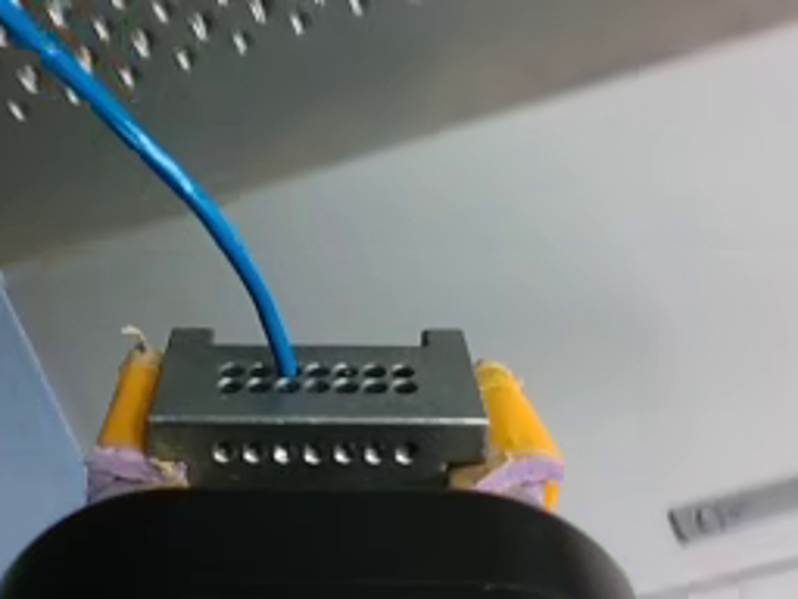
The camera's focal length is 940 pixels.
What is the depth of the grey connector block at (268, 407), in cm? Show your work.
True span ~ 4.0 cm
Opposite edges: (151, 406), (484, 410)
Span in pixels = sqrt((484 - 151)**2 + (410 - 406)**2) = 333 px
Depth = focal length * true span / span in pixels = 940 * 4.0 / 333 = 11.3 cm
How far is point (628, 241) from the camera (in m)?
0.622
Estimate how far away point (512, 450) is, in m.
0.116
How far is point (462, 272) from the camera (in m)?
0.627
